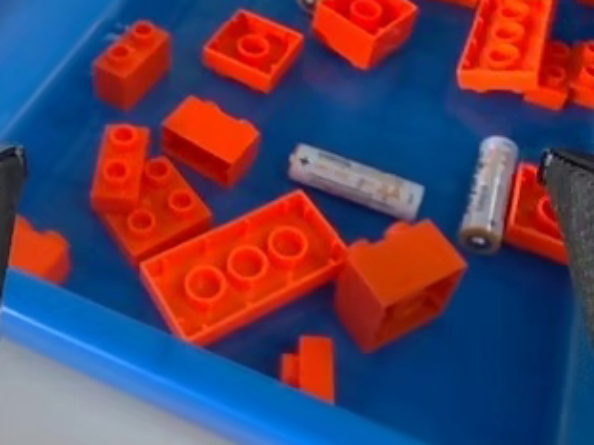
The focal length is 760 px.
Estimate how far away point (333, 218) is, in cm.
25.0
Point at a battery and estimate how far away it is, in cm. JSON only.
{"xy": [316, 169], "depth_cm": 25.2}
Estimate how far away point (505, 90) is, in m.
0.30
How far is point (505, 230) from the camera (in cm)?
24.3
